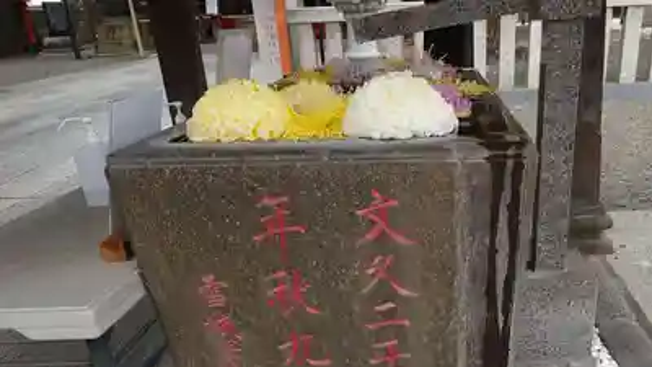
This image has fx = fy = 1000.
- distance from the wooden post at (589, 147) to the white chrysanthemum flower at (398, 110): 0.99 metres
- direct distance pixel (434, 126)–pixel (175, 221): 0.54 metres
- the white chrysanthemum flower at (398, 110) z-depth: 1.93 metres
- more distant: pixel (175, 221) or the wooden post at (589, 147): the wooden post at (589, 147)
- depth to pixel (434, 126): 1.95 metres
